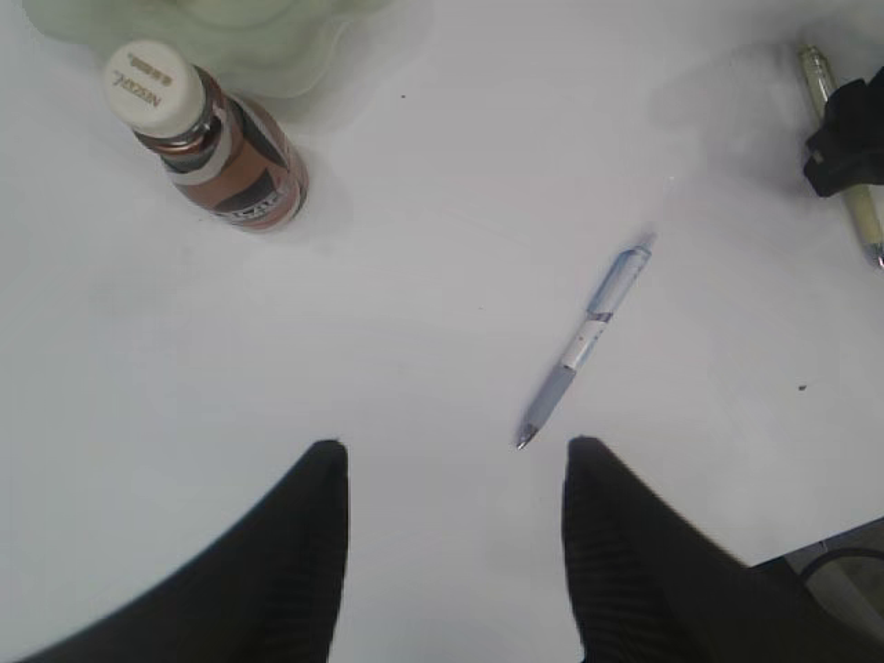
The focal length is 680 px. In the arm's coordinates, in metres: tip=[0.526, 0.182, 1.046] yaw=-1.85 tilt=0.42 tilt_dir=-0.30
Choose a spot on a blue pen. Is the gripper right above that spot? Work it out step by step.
Blue pen: pixel (587, 341)
Where the gripper would land: (443, 387)
Offset right in the image ≈ 0.084 m
Offset up in the image ≈ 0.027 m
Image right, in the arm's axes = (cos(yaw), sin(yaw)) = (cos(-1.85), sin(-1.85)) = (-0.276, -0.961)
Image up, in the arm's axes = (-sin(yaw), cos(yaw)) = (0.961, -0.276)
Move = offset right · image right + offset up · image up = 0.084 · (-0.276, -0.961) + 0.027 · (0.961, -0.276) = (0.003, -0.088) m
Goal = tip + move = (0.526, 0.182) + (0.003, -0.088) = (0.529, 0.094) m
Distance to move = √(0.003² + (-0.088)²) = 0.088 m
Lined up (within 0.02 m)? 0.088 ≥ 0.02, so no
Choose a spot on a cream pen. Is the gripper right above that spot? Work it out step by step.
Cream pen: pixel (818, 78)
Where the gripper would land: (443, 387)
Offset right in the image ≈ 0.224 m
Offset up in the image ≈ 0.188 m
Image right, in the arm's axes = (cos(yaw), sin(yaw)) = (cos(-1.85), sin(-1.85)) = (-0.276, -0.961)
Image up, in the arm's axes = (-sin(yaw), cos(yaw)) = (0.961, -0.276)
Move = offset right · image right + offset up · image up = 0.224 · (-0.276, -0.961) + 0.188 · (0.961, -0.276) = (0.119, -0.267) m
Goal = tip + move = (0.526, 0.182) + (0.119, -0.267) = (0.645, -0.085) m
Distance to move = √(0.119² + (-0.267)²) = 0.292 m
Lined up (within 0.02 m)? 0.292 ≥ 0.02, so no
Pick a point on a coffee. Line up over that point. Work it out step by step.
Coffee: pixel (232, 155)
Where the gripper would land: (443, 387)
Offset right in the image ≈ -0.093 m
Offset up in the image ≈ 0.106 m
Image right, in the arm's axes = (cos(yaw), sin(yaw)) = (cos(-1.85), sin(-1.85)) = (-0.276, -0.961)
Image up, in the arm's axes = (-sin(yaw), cos(yaw)) = (0.961, -0.276)
Move = offset right · image right + offset up · image up = -0.093 · (-0.276, -0.961) + 0.106 · (0.961, -0.276) = (0.128, 0.060) m
Goal = tip + move = (0.526, 0.182) + (0.128, 0.060) = (0.654, 0.242) m
Distance to move = √(0.128² + 0.060²) = 0.141 m
Lined up already (within 0.02 m)? 0.141 ≥ 0.02, so no
